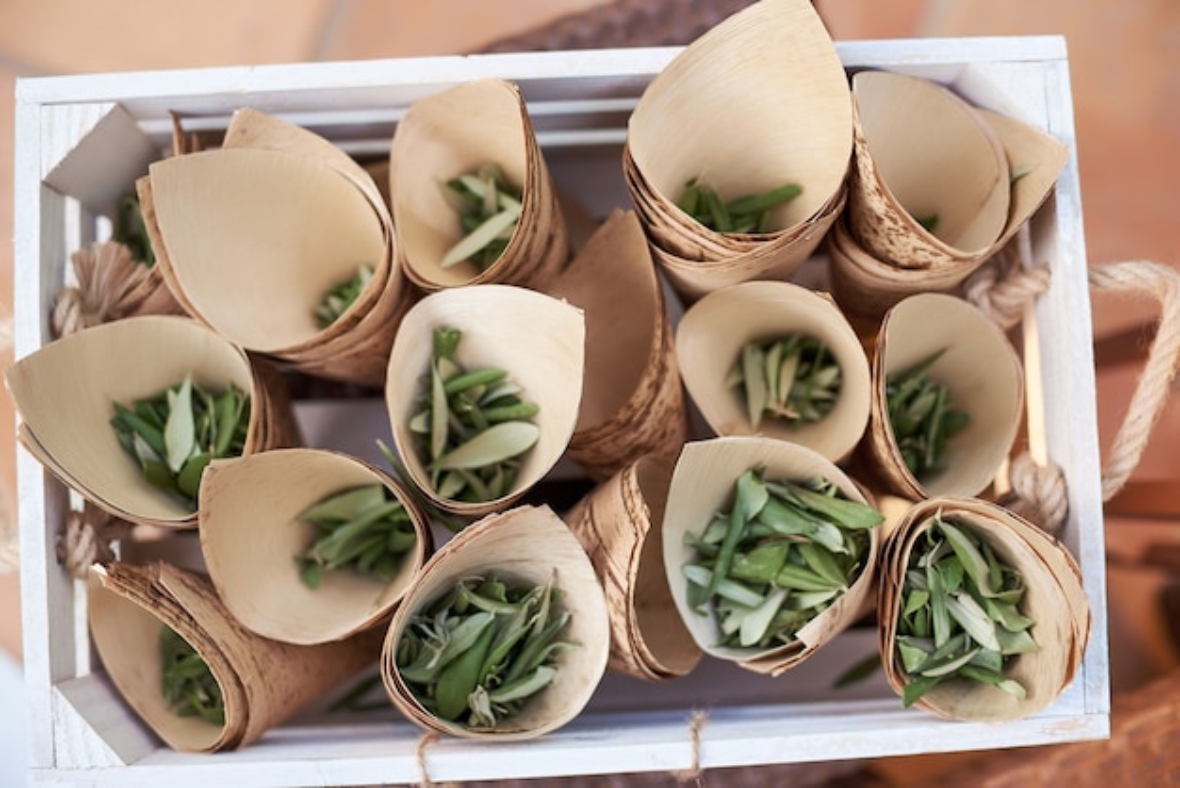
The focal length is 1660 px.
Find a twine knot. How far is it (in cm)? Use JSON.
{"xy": [89, 540], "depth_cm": 60.7}
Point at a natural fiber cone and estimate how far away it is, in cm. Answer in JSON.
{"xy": [221, 647], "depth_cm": 59.1}
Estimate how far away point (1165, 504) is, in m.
0.748
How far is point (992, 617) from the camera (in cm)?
59.2
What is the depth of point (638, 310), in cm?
63.9
